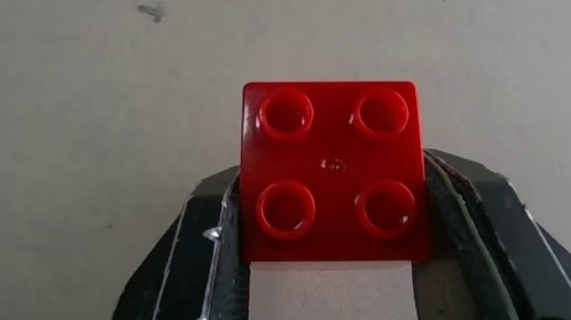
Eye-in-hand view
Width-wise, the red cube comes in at 3.1 cm.
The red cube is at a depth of 8.2 cm.
